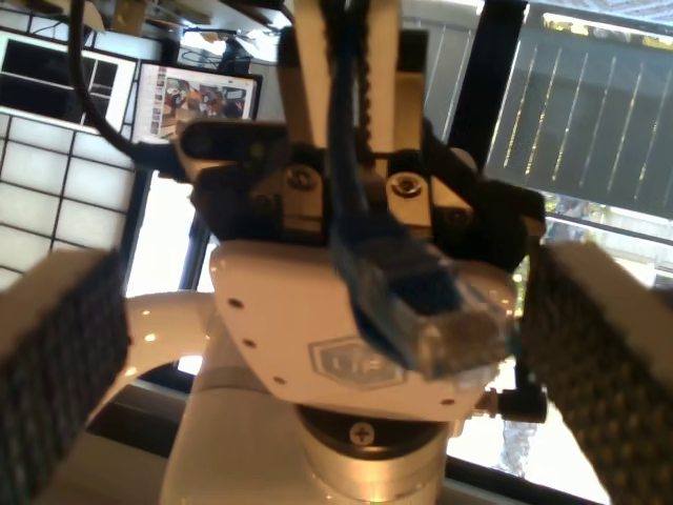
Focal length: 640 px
Report the depth difference of point (134,220) with respect to point (221,52). Round it.
Around 0.5 m.
I need to know: is point (632,236) nearer the camera than point (141,461) is? Yes or no?
No.
What's the as-the-crow-flies distance from point (90,153) to point (222,40)? Round it.
Around 1.0 m.
Measure the straight-line distance from point (108,195) to point (141,461). Round it.
Around 1.3 m.
